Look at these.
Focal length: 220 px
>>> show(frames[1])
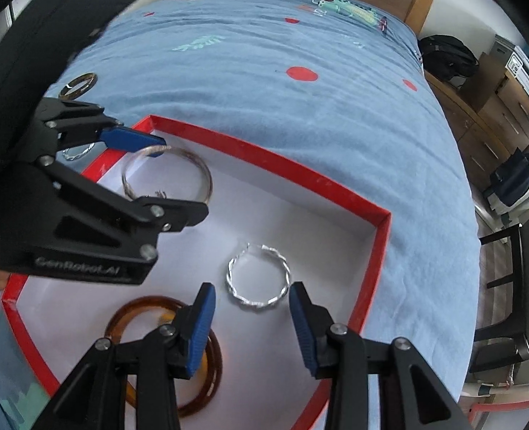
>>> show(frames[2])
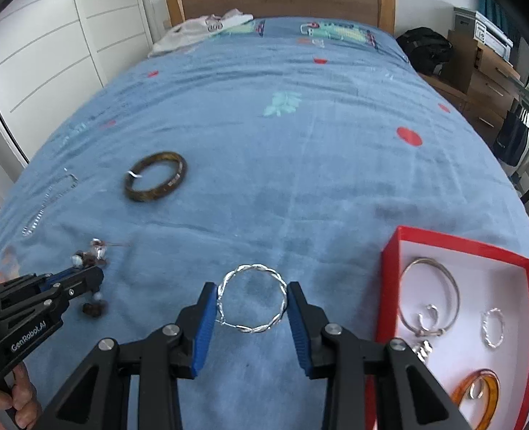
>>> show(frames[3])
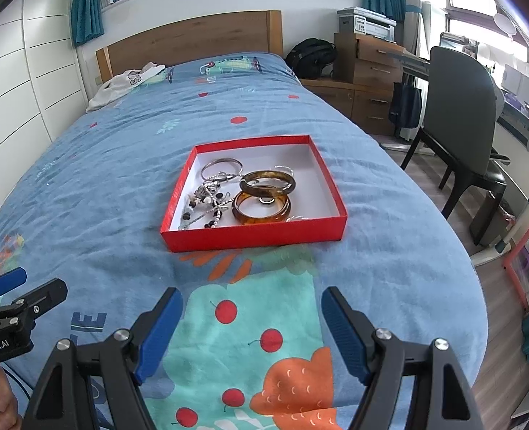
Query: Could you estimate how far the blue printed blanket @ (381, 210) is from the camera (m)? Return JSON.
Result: {"answer_m": 0.276}
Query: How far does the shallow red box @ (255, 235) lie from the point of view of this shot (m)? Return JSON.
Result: {"answer_m": 0.231}
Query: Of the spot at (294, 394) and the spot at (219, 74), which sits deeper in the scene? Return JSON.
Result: {"answer": "spot at (219, 74)"}
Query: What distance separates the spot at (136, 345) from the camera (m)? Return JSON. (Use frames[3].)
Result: {"answer_m": 0.060}
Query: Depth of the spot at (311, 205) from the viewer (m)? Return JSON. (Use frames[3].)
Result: {"answer_m": 0.290}
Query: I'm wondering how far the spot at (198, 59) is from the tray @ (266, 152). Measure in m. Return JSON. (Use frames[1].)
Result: {"answer_m": 0.245}
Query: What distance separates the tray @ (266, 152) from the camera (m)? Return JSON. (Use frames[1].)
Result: {"answer_m": 0.136}
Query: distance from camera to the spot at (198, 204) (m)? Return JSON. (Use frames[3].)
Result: {"answer_m": 0.304}
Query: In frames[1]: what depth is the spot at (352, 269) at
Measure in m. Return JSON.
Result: {"answer_m": 0.135}
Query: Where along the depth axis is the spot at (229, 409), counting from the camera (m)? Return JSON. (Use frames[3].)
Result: {"answer_m": 0.130}
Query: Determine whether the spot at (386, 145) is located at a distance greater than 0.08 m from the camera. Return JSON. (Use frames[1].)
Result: {"answer": true}
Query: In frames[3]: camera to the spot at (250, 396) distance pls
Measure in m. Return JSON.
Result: {"answer_m": 0.138}
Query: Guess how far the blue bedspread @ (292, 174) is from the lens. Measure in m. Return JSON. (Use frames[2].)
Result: {"answer_m": 0.214}
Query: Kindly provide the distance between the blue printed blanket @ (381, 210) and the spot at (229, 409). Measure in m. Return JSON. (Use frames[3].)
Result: {"answer_m": 0.292}
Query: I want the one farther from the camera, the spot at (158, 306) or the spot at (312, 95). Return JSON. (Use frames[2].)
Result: {"answer": "spot at (312, 95)"}
